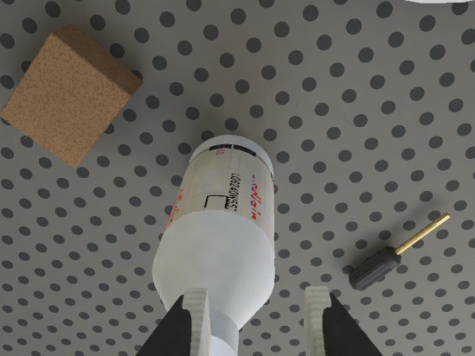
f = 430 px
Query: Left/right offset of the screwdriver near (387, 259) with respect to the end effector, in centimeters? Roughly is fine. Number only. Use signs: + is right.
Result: 10
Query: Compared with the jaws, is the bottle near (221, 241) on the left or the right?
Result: left
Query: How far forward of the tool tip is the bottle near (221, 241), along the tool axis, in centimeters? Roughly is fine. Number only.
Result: 7
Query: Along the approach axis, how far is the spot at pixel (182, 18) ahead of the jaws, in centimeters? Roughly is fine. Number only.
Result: 18
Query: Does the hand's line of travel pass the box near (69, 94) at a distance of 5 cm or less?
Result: nope
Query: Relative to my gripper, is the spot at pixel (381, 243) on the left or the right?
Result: right
